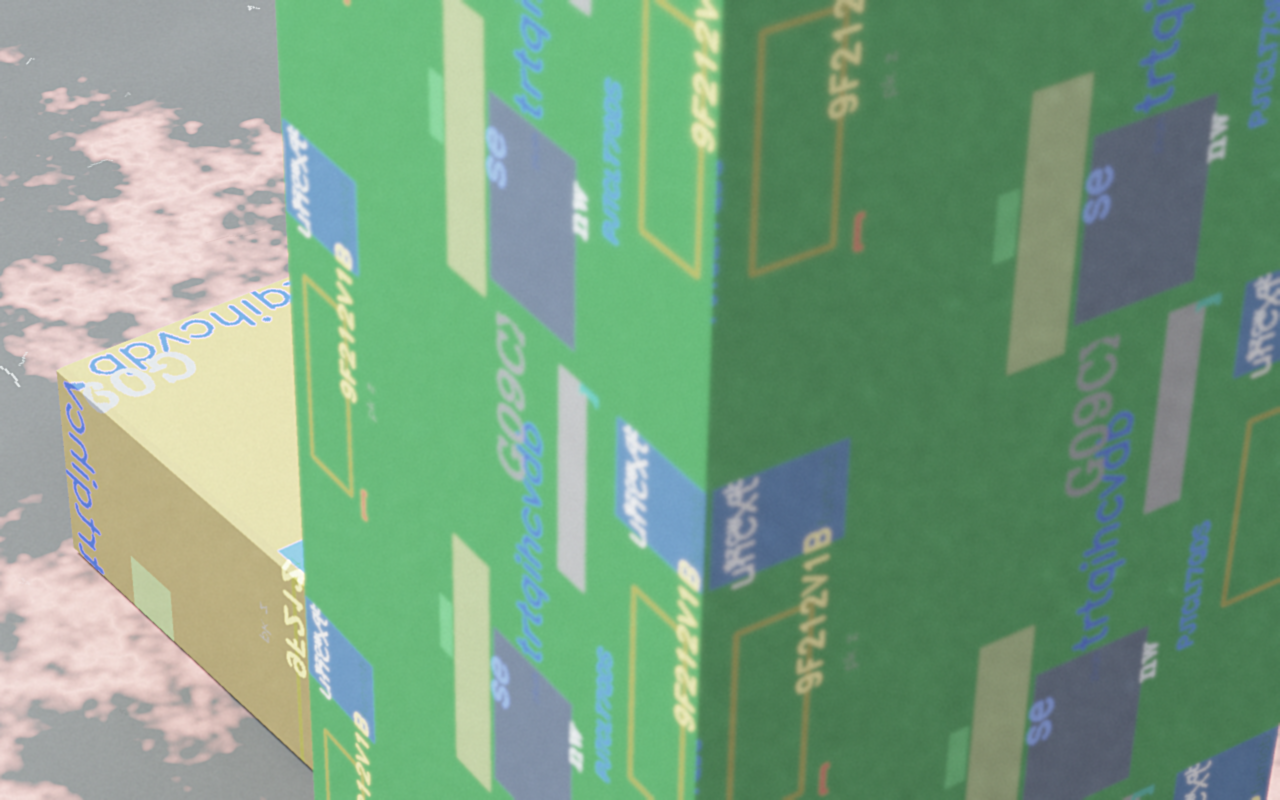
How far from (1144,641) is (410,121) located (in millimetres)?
82

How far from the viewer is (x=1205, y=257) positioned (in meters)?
0.289

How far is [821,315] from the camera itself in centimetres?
26.6

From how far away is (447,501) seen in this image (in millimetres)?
310

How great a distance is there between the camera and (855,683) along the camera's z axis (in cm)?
29.1

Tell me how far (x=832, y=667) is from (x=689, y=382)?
35 millimetres

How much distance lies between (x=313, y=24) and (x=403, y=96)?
15 millimetres

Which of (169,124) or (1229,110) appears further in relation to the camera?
(169,124)

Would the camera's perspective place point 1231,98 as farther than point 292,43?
No

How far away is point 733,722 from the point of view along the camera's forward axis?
284mm

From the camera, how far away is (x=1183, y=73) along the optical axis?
0.276 meters

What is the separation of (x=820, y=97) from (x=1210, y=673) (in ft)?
0.300

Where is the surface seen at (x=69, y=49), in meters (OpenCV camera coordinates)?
(-0.094, -0.058, 0.571)

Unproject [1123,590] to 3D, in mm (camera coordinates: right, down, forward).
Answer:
(43, 17, 306)

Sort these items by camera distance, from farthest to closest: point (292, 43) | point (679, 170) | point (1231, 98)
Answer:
point (292, 43), point (1231, 98), point (679, 170)

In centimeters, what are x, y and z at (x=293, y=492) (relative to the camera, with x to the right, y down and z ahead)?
(-4.2, 1.1, 42.1)

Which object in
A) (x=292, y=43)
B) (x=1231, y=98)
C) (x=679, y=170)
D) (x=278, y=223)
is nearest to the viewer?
(x=679, y=170)

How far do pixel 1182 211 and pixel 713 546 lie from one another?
0.049m

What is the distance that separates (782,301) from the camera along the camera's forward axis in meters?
0.262

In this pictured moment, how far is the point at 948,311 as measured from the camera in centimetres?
27.4

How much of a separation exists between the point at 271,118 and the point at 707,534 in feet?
0.969

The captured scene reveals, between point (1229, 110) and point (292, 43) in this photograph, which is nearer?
point (1229, 110)

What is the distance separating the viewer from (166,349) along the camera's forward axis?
446 millimetres
